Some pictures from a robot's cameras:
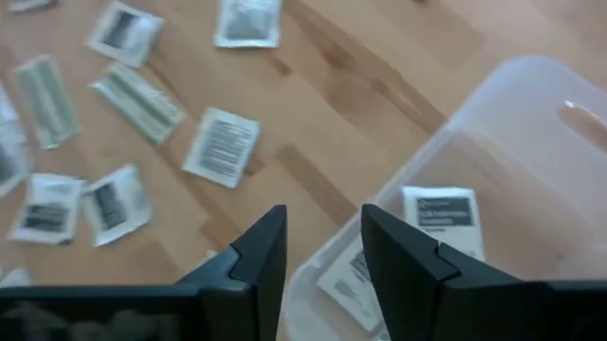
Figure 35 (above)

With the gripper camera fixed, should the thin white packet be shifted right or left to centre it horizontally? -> Right
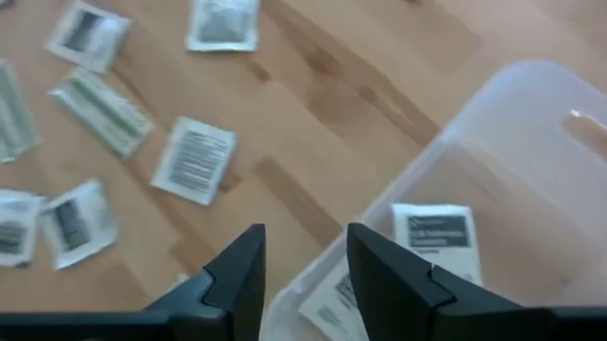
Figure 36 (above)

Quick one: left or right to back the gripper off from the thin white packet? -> Right
